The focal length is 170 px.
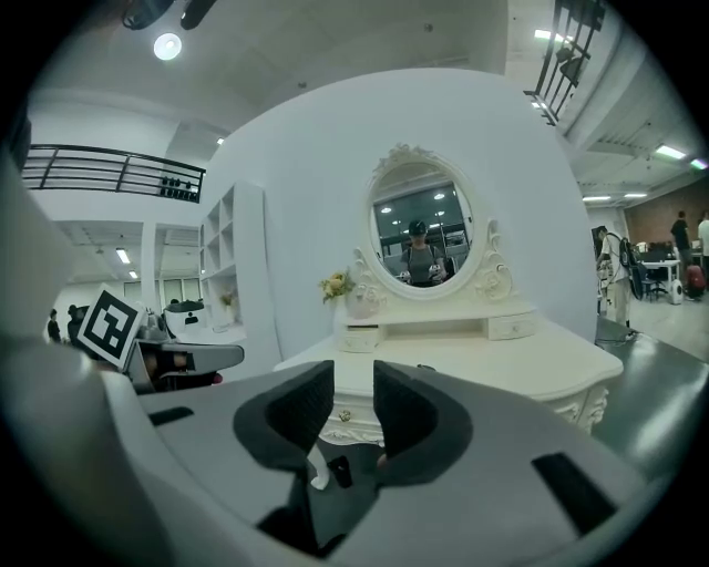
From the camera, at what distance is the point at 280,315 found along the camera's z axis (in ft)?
3.723

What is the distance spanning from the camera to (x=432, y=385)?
6.8 centimetres

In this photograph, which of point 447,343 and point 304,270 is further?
point 304,270

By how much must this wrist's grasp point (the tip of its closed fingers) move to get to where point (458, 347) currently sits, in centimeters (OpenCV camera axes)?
(33.9, 15.8, 35.6)

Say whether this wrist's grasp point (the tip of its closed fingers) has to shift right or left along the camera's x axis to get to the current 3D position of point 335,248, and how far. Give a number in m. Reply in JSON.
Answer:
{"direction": "left", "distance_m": 0.094}

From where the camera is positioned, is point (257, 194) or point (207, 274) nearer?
point (257, 194)

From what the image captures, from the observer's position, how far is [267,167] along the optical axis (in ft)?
3.856

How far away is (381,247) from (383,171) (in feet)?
1.192

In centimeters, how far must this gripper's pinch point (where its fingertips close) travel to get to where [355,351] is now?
50.7

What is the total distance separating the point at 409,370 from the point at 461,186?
2.505 ft

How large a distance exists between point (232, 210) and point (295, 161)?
2.178ft

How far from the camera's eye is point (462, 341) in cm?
49.1

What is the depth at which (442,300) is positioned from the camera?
620 mm

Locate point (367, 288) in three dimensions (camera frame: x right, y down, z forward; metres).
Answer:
(0.062, 0.035, 0.771)

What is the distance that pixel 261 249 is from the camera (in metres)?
1.152

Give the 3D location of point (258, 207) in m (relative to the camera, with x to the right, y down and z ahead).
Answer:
(-0.749, -0.579, 1.151)

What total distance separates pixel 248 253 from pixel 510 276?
145.1 cm

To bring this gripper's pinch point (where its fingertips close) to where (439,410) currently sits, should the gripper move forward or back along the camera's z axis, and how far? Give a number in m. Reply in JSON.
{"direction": "back", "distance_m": 0.057}

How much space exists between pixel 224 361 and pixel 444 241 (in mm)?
760

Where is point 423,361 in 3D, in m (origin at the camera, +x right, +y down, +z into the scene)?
(0.201, 0.232, 0.433)

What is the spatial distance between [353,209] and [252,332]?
3.293ft

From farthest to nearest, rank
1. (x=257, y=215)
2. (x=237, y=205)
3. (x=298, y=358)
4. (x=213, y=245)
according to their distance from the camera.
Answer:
(x=213, y=245) → (x=257, y=215) → (x=237, y=205) → (x=298, y=358)

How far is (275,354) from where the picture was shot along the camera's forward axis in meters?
1.113

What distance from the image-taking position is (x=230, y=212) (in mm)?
1143

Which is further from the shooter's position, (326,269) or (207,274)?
(207,274)

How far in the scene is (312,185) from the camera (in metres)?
0.939

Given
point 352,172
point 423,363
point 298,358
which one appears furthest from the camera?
point 352,172
